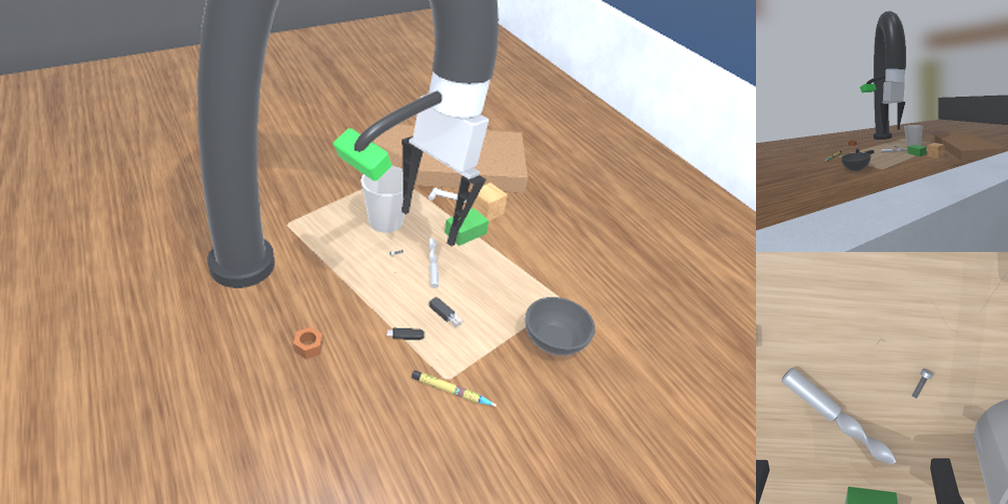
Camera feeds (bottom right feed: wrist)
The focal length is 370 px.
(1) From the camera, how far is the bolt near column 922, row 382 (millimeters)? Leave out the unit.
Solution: 231
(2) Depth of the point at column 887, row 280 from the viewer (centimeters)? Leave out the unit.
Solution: 21.2
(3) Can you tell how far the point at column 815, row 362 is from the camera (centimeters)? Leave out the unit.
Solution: 22.8
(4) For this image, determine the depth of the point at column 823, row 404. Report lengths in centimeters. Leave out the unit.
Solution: 22.7
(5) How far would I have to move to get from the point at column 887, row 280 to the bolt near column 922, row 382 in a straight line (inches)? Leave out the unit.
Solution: 2.5
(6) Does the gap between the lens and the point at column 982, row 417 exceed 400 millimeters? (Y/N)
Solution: N.
